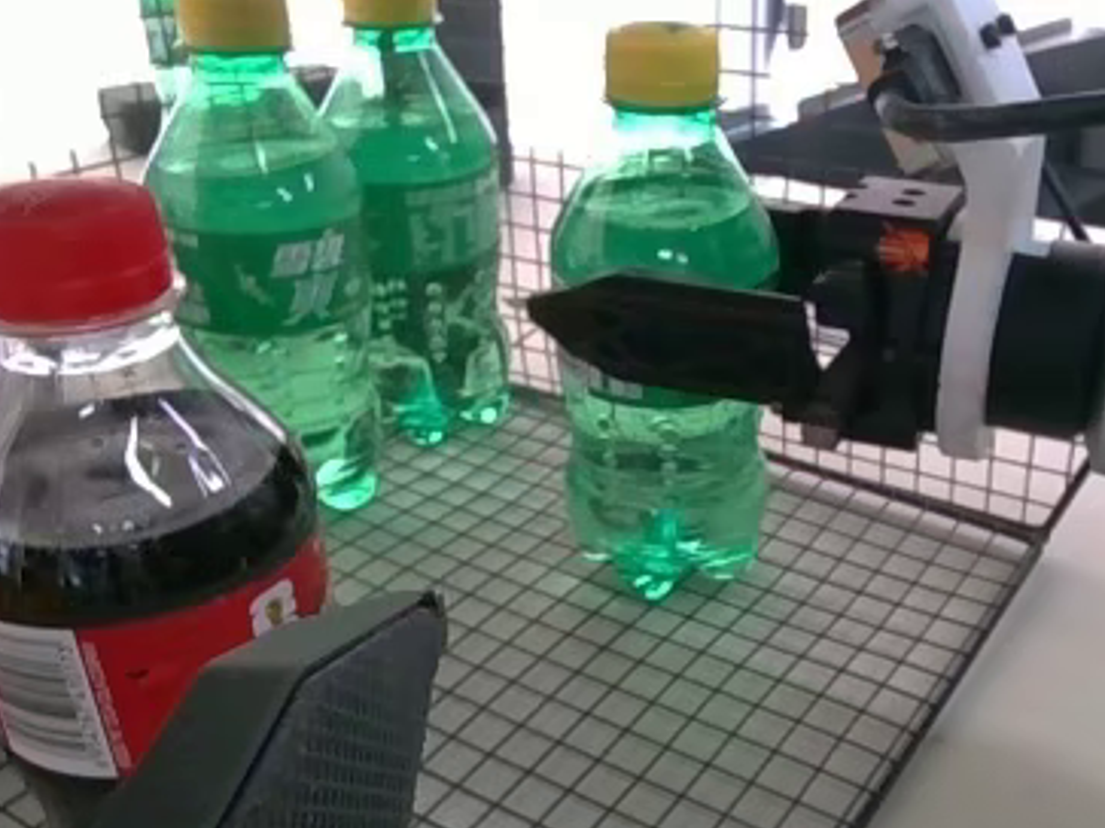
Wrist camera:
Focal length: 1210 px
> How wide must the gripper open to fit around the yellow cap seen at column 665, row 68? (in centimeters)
2.6 centimeters
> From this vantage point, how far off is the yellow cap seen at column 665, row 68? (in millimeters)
283 millimeters
